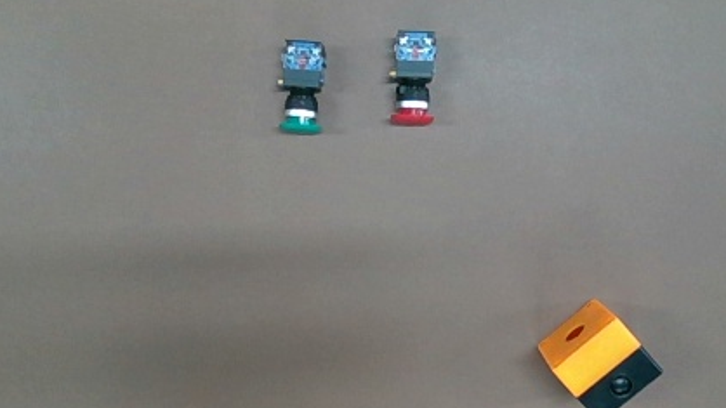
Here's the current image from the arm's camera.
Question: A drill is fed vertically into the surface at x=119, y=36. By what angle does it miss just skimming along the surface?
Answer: 90°.

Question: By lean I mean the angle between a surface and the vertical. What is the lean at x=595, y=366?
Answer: 85°.

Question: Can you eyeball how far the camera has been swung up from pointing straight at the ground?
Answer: 6°.

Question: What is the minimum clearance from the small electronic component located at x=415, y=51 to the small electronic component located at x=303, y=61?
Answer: 5.8 cm.

